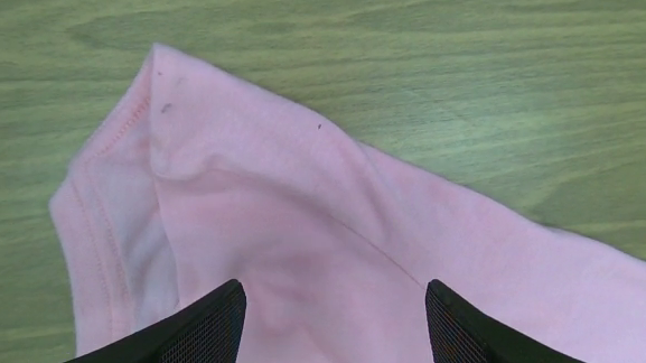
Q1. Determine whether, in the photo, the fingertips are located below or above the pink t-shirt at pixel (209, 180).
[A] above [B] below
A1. [B]

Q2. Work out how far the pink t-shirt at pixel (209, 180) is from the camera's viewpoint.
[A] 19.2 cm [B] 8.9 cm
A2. [A]

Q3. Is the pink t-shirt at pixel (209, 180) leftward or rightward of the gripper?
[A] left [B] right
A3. [A]

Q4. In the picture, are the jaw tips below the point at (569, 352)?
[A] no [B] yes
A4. [A]

